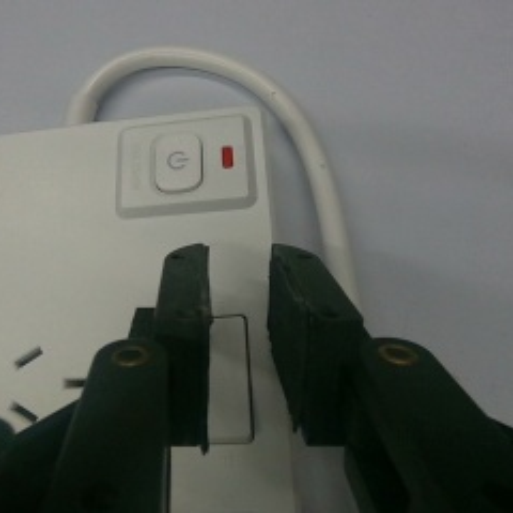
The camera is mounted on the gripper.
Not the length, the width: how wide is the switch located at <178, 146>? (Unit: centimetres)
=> 1.3 cm
